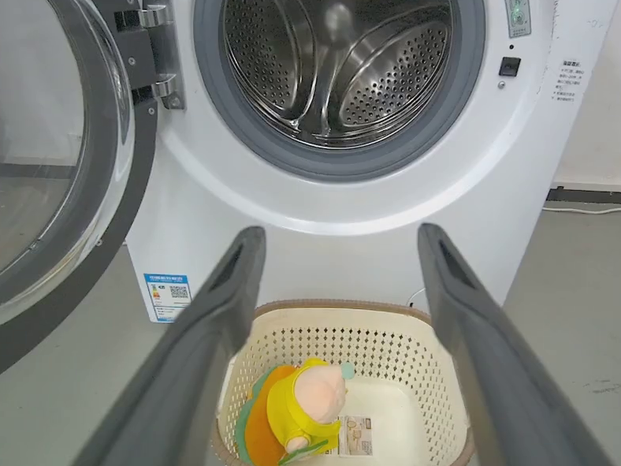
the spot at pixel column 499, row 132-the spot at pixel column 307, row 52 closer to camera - the spot at pixel column 499, row 132
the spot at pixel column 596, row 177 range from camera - 105 cm
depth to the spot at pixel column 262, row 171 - 54 cm
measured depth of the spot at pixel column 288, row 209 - 56 cm
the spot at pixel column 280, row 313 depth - 57 cm
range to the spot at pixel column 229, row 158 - 53 cm
